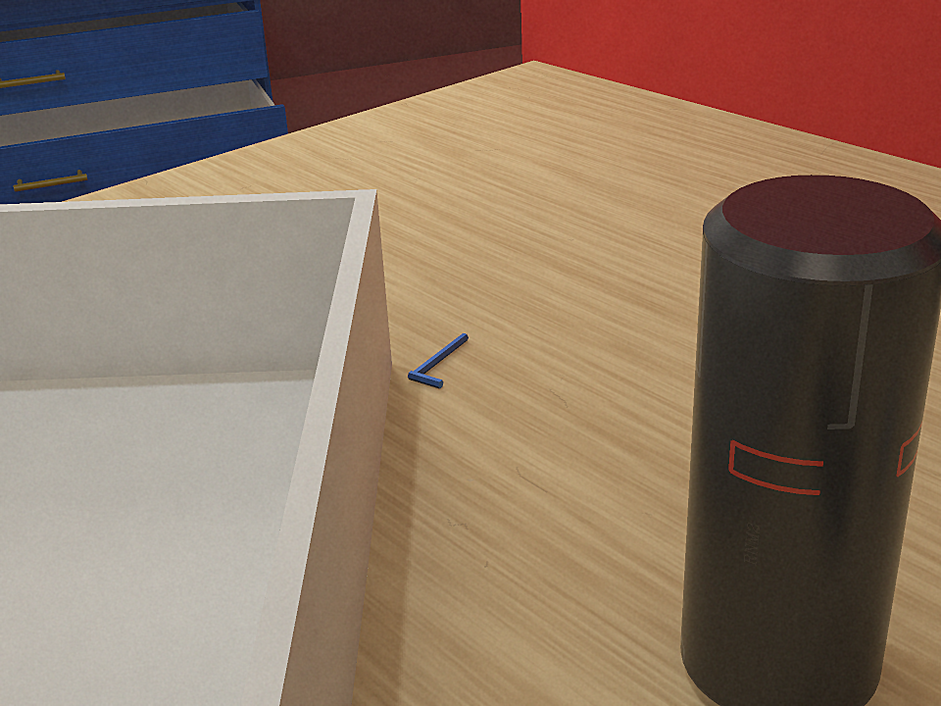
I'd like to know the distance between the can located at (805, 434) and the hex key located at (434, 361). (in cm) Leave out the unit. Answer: 23.5
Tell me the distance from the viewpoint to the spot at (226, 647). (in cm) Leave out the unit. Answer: 34.5
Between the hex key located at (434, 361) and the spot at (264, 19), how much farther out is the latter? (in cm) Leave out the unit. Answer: 257.3
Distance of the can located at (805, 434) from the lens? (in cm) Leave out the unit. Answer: 26.6
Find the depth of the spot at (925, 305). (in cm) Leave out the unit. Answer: 25.6
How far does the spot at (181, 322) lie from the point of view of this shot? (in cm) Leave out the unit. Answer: 47.1
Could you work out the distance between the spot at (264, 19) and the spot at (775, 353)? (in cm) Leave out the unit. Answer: 297.9
